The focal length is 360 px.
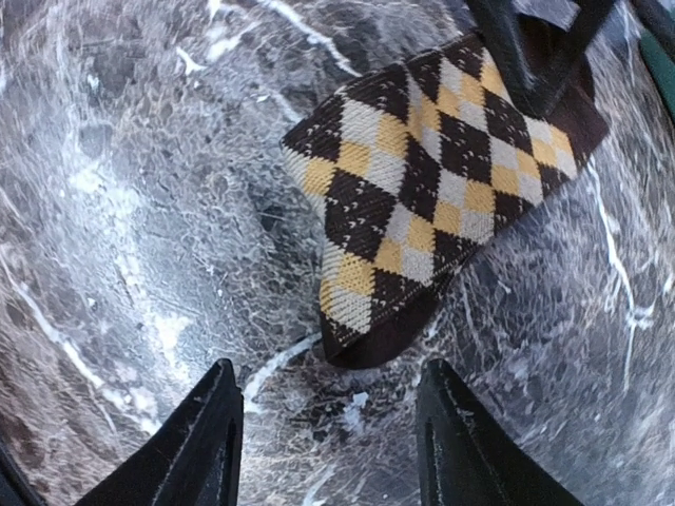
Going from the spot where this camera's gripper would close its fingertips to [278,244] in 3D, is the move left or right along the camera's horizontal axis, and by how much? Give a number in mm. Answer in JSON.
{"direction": "left", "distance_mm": 19}

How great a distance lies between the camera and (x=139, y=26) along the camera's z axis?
12.7 cm

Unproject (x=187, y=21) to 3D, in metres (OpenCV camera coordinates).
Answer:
(-0.062, -0.103, 0.130)

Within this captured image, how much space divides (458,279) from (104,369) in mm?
150

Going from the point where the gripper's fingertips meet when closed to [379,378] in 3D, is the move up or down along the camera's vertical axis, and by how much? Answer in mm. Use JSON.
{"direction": "down", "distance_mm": 20}

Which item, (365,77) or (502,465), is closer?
(502,465)

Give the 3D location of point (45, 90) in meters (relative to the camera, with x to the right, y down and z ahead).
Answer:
(-0.131, -0.076, 0.121)

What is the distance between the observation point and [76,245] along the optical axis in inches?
4.86

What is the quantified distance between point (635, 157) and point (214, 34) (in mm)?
239

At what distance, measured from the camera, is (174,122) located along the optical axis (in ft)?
0.423

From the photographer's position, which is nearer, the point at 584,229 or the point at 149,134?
the point at 149,134

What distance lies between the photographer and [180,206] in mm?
129

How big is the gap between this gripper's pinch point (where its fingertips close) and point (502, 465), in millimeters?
45

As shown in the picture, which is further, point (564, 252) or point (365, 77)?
point (564, 252)

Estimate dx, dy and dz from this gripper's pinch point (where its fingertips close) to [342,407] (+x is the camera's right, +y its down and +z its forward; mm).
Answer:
(5, 31, 55)

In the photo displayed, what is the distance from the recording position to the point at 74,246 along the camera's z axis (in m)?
0.123

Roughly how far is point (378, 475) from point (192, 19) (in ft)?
0.713

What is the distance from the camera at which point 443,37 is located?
14.3 centimetres

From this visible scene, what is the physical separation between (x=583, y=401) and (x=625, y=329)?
0.160 ft

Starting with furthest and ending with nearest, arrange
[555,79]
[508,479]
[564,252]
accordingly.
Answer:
[564,252] > [555,79] > [508,479]

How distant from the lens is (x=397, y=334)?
128 mm

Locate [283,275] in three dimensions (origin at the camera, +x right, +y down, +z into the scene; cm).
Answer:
(-1.6, 0.8, 13.3)

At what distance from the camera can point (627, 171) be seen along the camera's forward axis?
0.156 m

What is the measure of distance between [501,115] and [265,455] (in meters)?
0.174

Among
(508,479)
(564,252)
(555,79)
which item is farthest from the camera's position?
(564,252)

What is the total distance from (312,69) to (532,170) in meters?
0.100

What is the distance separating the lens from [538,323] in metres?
0.146
